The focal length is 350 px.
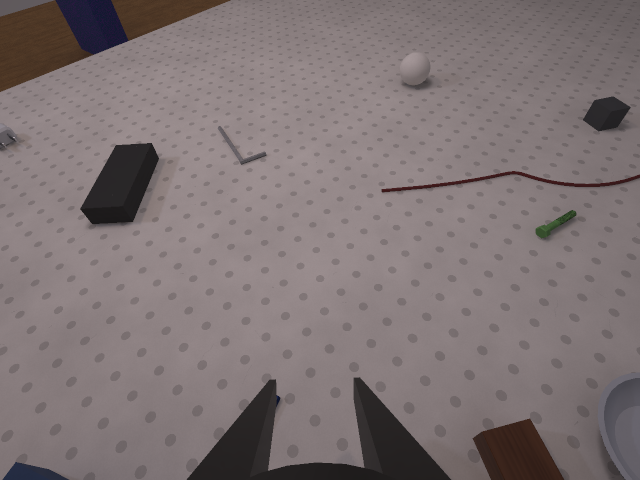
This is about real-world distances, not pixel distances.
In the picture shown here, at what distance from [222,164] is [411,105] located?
23.8 centimetres

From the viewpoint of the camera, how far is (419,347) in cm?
23.7

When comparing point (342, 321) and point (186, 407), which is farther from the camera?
point (342, 321)

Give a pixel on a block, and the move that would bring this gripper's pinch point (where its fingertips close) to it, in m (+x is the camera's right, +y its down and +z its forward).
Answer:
(516, 453), offset (0.103, 0.038, 0.010)

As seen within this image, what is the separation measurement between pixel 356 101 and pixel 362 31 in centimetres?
22.2

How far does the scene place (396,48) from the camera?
0.535m

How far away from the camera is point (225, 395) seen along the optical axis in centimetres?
22.3

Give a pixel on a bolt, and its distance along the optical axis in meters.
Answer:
(548, 228), 0.286 meters

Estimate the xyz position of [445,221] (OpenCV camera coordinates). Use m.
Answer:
(0.109, -0.016, 0.308)

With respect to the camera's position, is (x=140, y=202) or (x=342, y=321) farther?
(x=140, y=202)

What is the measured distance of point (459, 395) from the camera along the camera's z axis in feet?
0.712

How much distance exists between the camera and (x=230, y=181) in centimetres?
35.6

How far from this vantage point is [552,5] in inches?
24.32

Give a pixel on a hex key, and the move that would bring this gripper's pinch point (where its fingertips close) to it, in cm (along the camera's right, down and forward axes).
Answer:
(236,152), offset (-8.7, -16.6, 20.8)

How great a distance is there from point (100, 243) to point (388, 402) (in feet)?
0.887

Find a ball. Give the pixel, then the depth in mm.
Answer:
[415,68], 433 mm

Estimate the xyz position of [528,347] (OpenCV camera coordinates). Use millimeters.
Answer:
(138, 71, 234)

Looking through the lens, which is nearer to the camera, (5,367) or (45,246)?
(5,367)

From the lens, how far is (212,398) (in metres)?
0.222

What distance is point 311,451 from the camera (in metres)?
0.201

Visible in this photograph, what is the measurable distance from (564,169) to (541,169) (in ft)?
0.071
